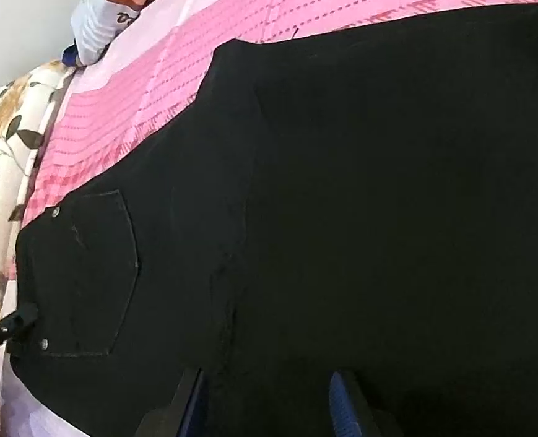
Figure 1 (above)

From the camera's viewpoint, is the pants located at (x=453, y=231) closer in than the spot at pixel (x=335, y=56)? yes
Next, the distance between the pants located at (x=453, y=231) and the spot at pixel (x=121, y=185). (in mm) 202 millimetres
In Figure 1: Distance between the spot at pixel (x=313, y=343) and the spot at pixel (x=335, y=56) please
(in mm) 119 millimetres
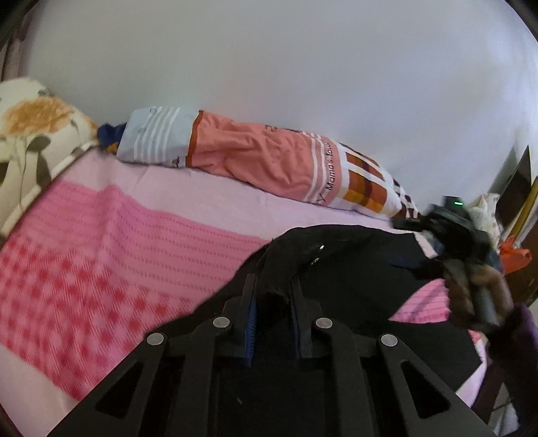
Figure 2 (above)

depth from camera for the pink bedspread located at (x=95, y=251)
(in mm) 191 millimetres
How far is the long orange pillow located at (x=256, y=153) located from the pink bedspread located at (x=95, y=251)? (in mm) 340 millimetres
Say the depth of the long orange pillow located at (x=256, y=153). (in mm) 424 millimetres
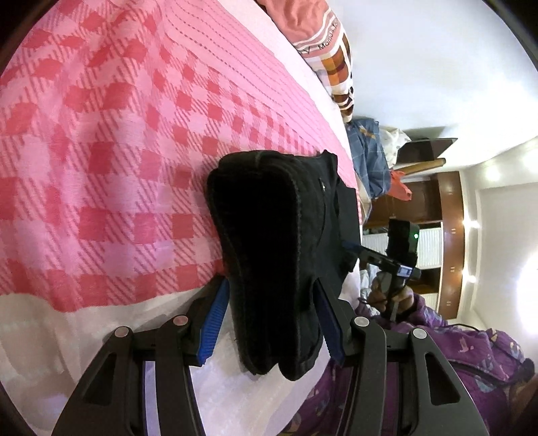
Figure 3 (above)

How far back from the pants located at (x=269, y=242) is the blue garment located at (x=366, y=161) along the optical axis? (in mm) 960 millimetres
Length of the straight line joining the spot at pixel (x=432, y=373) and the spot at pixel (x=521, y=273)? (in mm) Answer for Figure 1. 39 millimetres
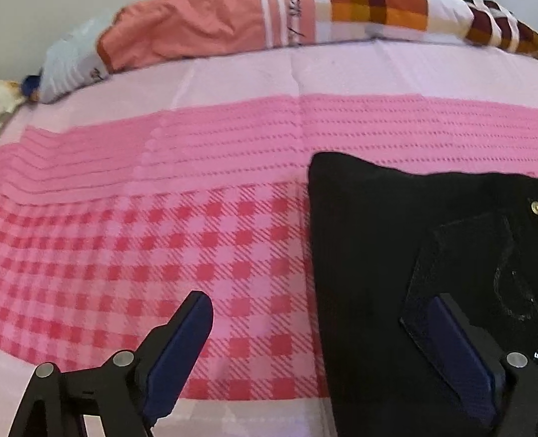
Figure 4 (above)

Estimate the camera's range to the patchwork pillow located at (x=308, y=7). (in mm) 357 millimetres
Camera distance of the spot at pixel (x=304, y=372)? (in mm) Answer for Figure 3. 122 millimetres
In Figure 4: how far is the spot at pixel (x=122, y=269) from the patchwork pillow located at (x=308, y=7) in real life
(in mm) 397 millimetres
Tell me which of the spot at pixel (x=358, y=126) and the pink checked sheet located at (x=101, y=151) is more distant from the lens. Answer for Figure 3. the spot at pixel (x=358, y=126)
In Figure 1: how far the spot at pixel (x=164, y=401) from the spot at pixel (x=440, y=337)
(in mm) 132 millimetres
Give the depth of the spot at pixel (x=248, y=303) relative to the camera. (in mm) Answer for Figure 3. 123 millimetres
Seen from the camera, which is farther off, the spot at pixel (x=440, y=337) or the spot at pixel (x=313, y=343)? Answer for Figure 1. the spot at pixel (x=313, y=343)
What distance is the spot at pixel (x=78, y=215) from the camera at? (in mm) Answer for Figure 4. 250 millimetres
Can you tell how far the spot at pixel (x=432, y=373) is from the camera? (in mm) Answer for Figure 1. 96 millimetres
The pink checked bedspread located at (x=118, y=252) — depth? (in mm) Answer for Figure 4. 220 millimetres
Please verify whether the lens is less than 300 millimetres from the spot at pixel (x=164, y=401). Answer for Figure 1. yes
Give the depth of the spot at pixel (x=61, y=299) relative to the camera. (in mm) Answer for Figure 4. 200 millimetres
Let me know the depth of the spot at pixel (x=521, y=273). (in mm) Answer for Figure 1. 89 millimetres
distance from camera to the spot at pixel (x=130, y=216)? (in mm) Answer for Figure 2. 258 millimetres
